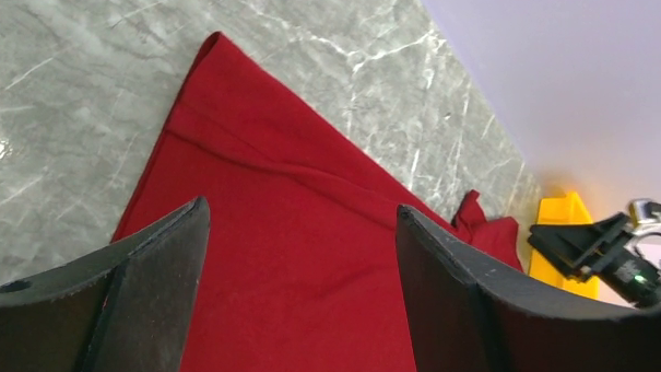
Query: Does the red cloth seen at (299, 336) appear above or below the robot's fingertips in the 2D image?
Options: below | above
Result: below
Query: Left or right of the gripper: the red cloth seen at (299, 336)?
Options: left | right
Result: left
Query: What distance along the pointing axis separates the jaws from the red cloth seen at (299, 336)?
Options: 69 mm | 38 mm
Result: 38 mm
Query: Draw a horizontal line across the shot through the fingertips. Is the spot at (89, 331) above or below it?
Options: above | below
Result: below
